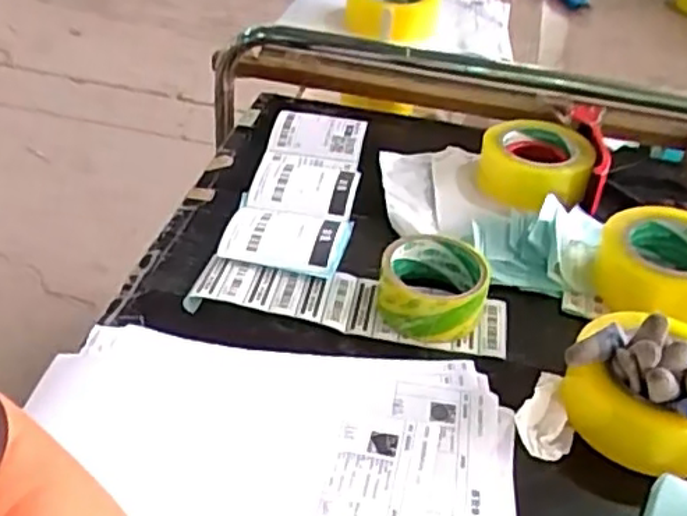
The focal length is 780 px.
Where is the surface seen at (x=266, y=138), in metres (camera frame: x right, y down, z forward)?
(-0.086, -0.133, 0.876)

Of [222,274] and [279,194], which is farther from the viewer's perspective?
[279,194]

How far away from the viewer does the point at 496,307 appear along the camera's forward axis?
667 millimetres

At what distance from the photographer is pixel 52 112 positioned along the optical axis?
2.447m

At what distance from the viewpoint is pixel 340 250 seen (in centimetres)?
71.0

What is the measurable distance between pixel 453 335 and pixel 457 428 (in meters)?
0.101

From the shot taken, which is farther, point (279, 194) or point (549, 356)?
point (279, 194)

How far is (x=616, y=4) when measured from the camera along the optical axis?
1.273 m

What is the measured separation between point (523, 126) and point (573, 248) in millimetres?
197

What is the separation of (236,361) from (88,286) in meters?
1.352

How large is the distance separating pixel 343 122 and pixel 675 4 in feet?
2.228

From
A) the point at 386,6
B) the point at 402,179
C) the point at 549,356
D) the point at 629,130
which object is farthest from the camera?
the point at 386,6

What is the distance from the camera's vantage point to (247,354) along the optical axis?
600mm

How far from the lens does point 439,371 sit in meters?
0.598

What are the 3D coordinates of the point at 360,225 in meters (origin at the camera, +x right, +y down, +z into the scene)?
(0.016, -0.032, 0.761)

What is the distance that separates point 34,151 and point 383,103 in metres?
1.449

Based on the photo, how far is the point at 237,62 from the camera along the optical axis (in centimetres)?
97.5

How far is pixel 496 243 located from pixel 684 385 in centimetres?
24.1

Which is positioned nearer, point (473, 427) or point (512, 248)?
point (473, 427)

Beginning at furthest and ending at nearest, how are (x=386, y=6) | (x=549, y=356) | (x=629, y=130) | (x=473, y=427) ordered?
1. (x=386, y=6)
2. (x=629, y=130)
3. (x=549, y=356)
4. (x=473, y=427)

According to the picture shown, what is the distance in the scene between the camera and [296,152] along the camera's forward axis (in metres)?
0.851

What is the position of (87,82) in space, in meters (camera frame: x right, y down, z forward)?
(-0.825, -0.563, 2.537)

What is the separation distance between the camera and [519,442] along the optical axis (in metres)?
0.550
